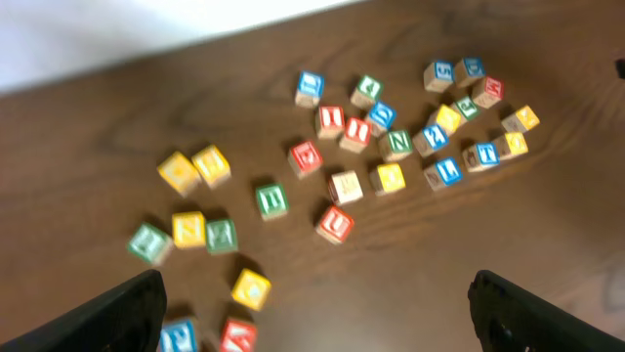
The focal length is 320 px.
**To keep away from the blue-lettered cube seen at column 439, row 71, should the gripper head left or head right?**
left

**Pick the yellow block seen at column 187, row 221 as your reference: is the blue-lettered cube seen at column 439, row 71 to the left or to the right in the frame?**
right

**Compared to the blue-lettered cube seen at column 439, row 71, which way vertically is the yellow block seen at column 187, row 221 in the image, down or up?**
down

